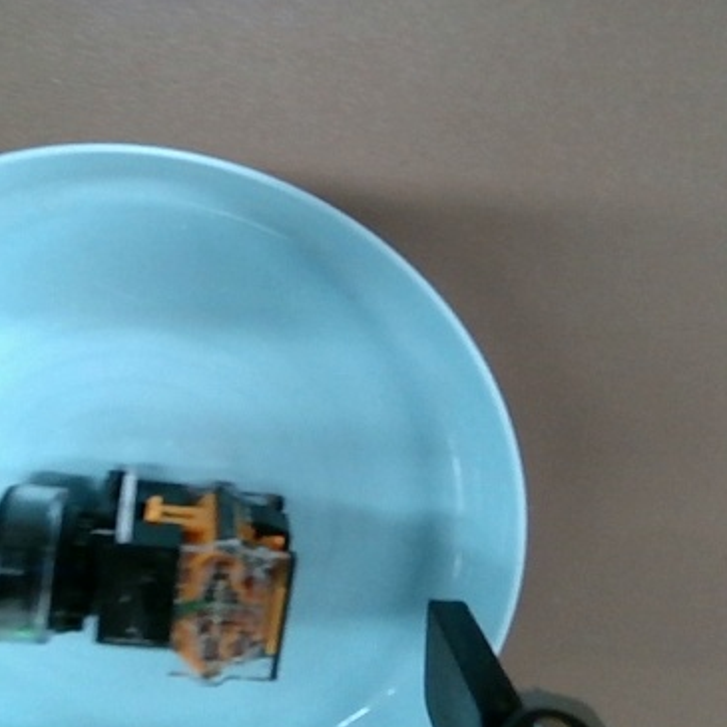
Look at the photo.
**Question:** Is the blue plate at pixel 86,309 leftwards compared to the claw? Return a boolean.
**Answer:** true

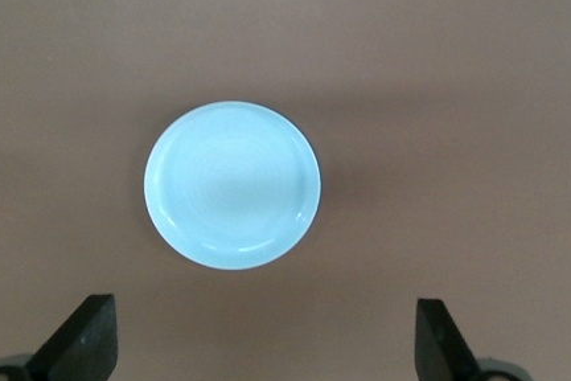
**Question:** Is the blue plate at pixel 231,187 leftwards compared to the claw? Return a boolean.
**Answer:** true

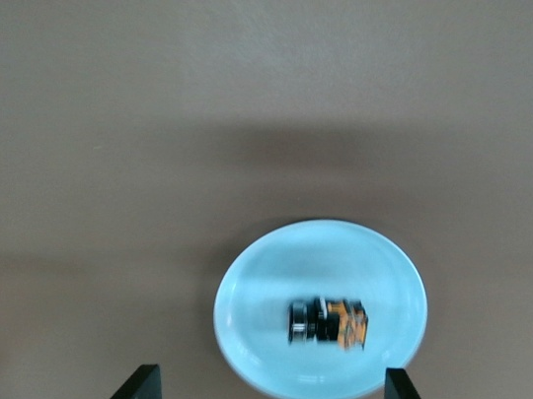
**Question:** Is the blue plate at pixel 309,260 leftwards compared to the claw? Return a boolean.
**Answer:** false

